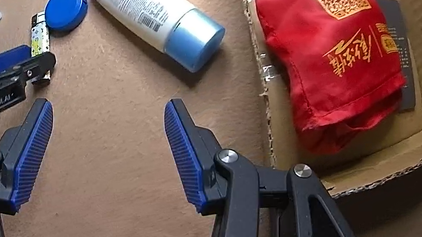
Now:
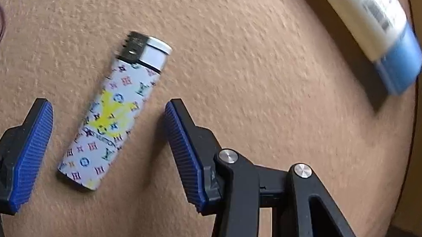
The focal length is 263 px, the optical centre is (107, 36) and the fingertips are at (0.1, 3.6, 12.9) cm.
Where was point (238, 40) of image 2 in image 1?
[77, 68]
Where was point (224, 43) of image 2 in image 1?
[71, 72]
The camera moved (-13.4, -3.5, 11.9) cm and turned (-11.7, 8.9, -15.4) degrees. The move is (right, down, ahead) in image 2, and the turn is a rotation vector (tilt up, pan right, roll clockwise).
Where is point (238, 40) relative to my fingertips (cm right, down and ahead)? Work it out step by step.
Same point in image 1: (77, 68)
Lens distortion: large, but it has little effect on this depth
With the camera's turn undone = (77, 68) rotated by (11.7, -8.9, 15.4) degrees = (34, 0)
Disparity in x = 34 - 238 = -204 px
Pixels from centre = 34 - 107 = -73 px
Depth = (focal length * move right - pixels from centre * move ahead) / disparity = (263 * (-13.4) - (-73) * 11.9) / (-204) = (-3524.2 - (-868.7)) / (-204) = -2655.5 / (-204) = 13.0 cm
Right of the camera: about 7.1 cm
Down from the camera: about 0.2 cm
Offset = (right, down, depth) - fingertips = (7.1, 0.2, 13.0) - (0.1, 3.6, 12.9) = (7.0, -3.4, 0.1) cm
Between the fingers? no
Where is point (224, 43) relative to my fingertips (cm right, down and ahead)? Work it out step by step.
Same point in image 1: (71, 72)
Lens distortion: small
With the camera's turn undone = (71, 72) rotated by (11.7, -8.9, 15.4) degrees = (27, 2)
Disparity in x = 27 - 224 = -197 px
Pixels from centre = 27 - 107 = -80 px
Depth = (focal length * move right - pixels from centre * move ahead) / disparity = (263 * (-13.4) - (-80) * 11.9) / (-197) = (-3524.2 - (-952)) / (-197) = -2572.2 / (-197) = 13.1 cm
Right of the camera: about 6.2 cm
Down from the camera: about 0.4 cm
Offset = (right, down, depth) - fingertips = (6.2, 0.4, 13.1) - (0.1, 3.6, 12.9) = (6.1, -3.2, 0.2) cm
Between the fingers? no
